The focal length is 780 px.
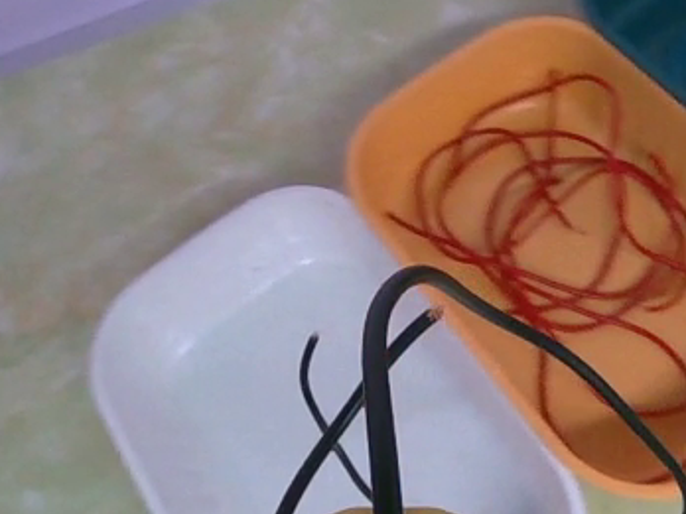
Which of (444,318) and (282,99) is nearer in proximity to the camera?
(444,318)

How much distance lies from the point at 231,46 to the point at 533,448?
0.347m

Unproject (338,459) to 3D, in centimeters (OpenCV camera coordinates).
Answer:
(-0.2, 10.7, 40.7)

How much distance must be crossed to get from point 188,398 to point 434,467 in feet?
0.468

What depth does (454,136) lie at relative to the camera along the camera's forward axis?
18.13 inches

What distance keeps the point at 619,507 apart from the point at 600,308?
102 mm

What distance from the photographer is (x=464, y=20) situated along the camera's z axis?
50.7cm

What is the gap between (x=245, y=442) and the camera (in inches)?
16.66

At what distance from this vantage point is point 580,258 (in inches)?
16.53

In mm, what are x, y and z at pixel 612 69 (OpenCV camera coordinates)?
(144, -100, 406)

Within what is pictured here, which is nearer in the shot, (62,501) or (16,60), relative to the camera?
(62,501)

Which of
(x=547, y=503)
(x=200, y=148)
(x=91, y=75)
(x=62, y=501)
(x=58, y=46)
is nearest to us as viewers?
(x=547, y=503)

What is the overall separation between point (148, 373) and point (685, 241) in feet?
0.983

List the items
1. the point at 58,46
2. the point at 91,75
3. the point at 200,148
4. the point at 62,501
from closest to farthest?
1. the point at 62,501
2. the point at 200,148
3. the point at 91,75
4. the point at 58,46

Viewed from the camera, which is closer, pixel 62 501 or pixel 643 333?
pixel 643 333

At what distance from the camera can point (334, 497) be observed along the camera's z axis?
400 millimetres

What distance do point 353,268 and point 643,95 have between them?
18.2 centimetres

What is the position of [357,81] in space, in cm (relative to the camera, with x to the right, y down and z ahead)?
(1.0, -11.4, 50.6)

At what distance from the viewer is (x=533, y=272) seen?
0.413 meters

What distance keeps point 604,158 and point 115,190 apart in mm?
309

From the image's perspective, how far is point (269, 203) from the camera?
1.351ft

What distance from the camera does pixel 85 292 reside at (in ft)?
1.603

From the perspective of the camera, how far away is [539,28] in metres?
0.417
